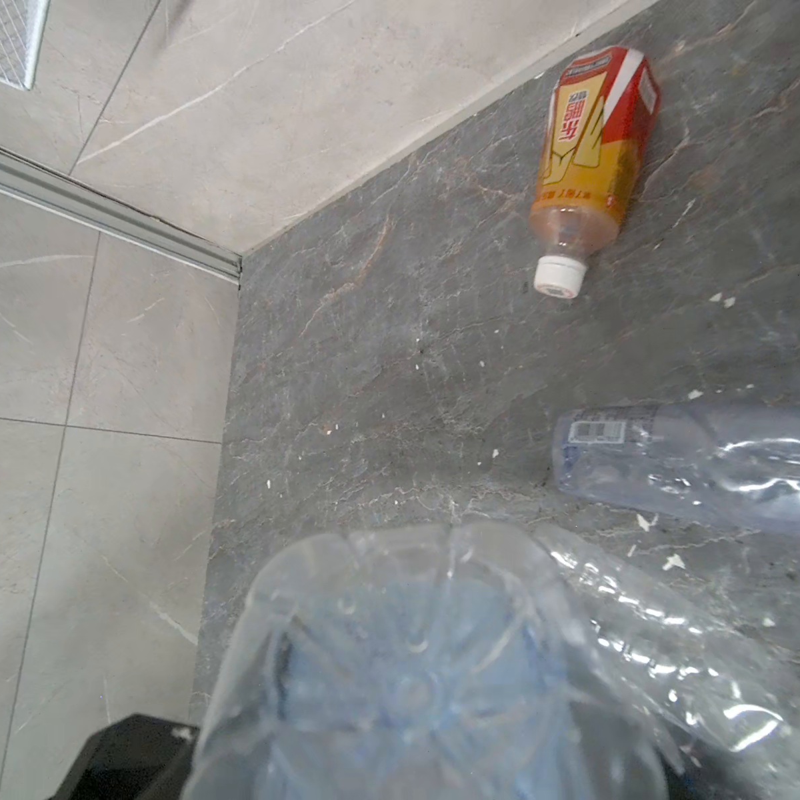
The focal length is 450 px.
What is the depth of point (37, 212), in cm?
59.4
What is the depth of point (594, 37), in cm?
34.0
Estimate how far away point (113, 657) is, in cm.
61.1
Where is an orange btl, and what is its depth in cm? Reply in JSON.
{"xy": [604, 107], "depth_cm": 26.4}
